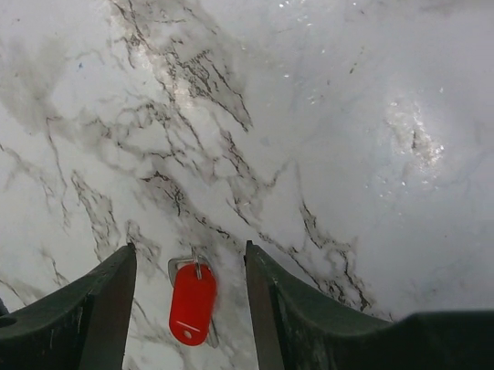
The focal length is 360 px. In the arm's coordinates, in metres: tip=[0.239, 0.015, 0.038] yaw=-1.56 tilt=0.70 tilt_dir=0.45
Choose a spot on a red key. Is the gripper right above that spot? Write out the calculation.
Red key: pixel (194, 294)
Where the gripper would land: (211, 232)
Offset right in the image ≈ -0.007 m
Offset up in the image ≈ -0.031 m
Image right, in the arm's axes = (cos(yaw), sin(yaw)) = (cos(-1.56), sin(-1.56)) = (0.011, -1.000)
Image up, in the arm's axes = (-sin(yaw), cos(yaw)) = (1.000, 0.011)
Move = offset right · image right + offset up · image up = -0.007 · (0.011, -1.000) + (-0.031) · (1.000, 0.011) = (-0.031, 0.007) m
Target = tip + move = (0.239, 0.015) + (-0.031, 0.007) = (0.208, 0.022) m
Length of the move = √((-0.031)² + 0.007²) = 0.032 m
Lined up (within 0.02 m)? 0.032 ≥ 0.02, so no
